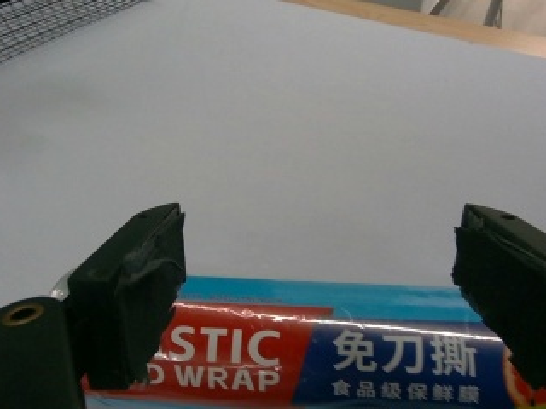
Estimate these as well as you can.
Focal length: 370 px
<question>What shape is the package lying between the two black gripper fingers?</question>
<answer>A long, narrow box</answer>
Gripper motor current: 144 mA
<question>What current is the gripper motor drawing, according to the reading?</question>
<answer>144 mA</answer>
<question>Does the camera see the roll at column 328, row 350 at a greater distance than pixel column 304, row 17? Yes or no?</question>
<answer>No</answer>
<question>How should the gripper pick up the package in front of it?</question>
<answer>Grip it gently near the middle so that it stays balanced and doesn't get crushed.</answer>
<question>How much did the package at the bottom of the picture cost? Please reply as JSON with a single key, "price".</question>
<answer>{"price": "can't tell from the photo"}</answer>
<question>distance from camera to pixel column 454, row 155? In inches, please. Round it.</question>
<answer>11 inches</answer>
